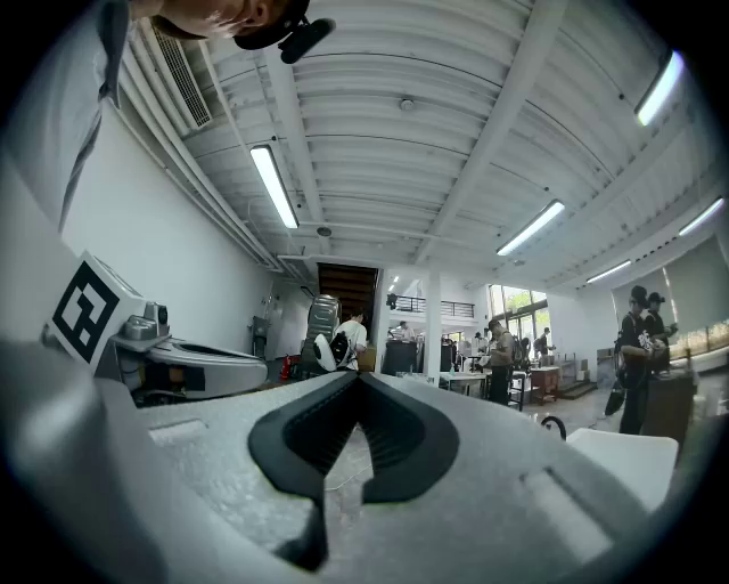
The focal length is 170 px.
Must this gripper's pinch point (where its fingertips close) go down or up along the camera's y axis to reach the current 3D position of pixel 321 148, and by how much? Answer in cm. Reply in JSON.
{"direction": "up", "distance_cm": 145.1}

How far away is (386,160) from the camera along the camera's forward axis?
149.8 cm

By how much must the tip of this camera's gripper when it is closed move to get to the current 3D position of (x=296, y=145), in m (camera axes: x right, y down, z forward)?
(-0.592, -1.401, 1.189)

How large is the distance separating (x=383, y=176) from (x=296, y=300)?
4.32 meters

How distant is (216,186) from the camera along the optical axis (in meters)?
1.83

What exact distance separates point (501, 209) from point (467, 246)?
0.95 metres

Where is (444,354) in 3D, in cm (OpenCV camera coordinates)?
(159.5, 124.5, 294.0)

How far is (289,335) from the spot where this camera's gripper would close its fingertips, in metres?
5.35

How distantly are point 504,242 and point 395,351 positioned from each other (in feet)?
8.71

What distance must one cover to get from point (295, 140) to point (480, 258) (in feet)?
11.21

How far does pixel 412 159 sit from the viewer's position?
4.726ft

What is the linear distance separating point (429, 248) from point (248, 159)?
2.72 m

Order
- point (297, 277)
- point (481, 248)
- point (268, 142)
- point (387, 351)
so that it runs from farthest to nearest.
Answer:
point (297, 277), point (387, 351), point (481, 248), point (268, 142)

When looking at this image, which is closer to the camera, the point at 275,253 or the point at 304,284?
the point at 275,253

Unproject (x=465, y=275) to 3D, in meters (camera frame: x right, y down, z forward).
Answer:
(2.108, -0.255, 3.135)

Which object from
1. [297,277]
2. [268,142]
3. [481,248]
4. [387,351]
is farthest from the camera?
[297,277]

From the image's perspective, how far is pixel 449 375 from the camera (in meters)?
2.42

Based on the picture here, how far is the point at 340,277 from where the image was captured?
3.79 metres

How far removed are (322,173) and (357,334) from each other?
6.373ft

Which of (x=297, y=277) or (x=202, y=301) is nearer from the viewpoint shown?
(x=202, y=301)

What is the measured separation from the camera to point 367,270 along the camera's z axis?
12.118ft

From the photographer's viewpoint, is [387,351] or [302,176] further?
[387,351]

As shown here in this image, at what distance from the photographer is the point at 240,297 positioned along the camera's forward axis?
300.2 cm

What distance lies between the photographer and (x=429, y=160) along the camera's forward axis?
141.7 cm

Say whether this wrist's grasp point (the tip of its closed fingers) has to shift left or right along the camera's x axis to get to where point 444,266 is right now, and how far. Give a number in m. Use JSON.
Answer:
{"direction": "right", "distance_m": 1.667}

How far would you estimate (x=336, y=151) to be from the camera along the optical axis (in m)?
1.45

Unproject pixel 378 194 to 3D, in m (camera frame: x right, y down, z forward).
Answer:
(0.226, -1.141, 1.940)
